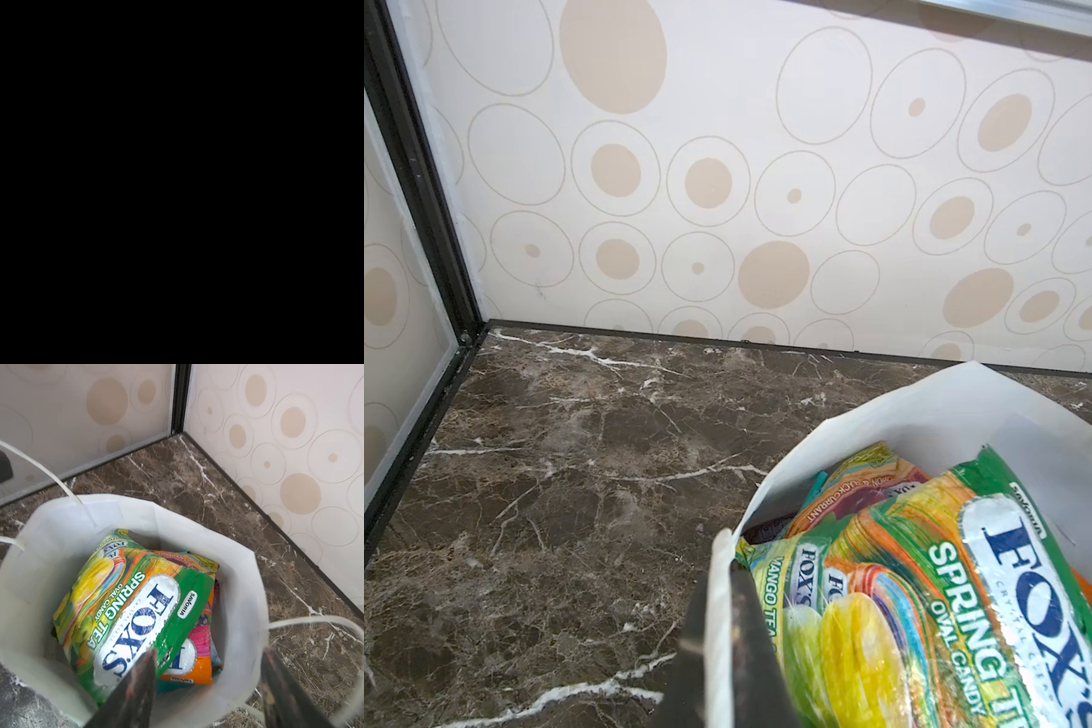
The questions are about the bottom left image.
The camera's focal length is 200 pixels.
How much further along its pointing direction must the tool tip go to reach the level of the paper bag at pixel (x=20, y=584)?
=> 2.8 inches ahead.
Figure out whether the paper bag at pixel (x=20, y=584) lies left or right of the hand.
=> left
